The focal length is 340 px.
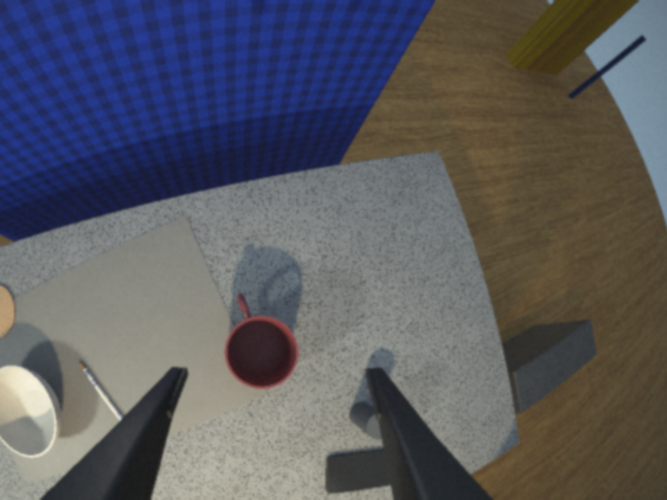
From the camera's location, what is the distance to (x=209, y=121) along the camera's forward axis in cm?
70.8

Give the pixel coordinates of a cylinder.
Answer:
(366,420)

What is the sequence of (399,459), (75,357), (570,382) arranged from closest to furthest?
(399,459) < (75,357) < (570,382)

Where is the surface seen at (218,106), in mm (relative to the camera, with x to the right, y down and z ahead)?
(-243, -312, 667)

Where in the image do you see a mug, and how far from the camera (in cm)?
[260, 350], 47.6 cm

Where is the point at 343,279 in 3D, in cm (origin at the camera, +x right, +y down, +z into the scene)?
(1.7, 4.7, 53.9)

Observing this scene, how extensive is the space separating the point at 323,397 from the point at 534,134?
2.368 metres

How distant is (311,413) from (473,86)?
2.237 metres

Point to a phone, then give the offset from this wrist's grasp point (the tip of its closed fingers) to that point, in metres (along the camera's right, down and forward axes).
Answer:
(356, 471), offset (0.067, 0.294, 0.323)

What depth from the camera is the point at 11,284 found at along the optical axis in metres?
0.390

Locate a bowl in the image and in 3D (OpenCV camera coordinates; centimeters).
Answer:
(24, 410), at (-48.8, 26.2, 34.5)

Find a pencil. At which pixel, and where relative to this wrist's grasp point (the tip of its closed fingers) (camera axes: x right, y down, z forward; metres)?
(100, 392), offset (-0.315, 0.159, 0.252)

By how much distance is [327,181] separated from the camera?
1.877ft

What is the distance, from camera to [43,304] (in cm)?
40.1

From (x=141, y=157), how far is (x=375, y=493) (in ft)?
2.900

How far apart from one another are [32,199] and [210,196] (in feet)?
2.115

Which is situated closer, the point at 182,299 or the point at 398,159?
the point at 182,299

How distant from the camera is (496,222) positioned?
1.752 meters

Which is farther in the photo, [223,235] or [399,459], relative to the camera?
[223,235]

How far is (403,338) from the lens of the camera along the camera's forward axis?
0.542 m

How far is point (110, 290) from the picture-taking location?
1.442 feet

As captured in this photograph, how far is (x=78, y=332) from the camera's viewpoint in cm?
41.0
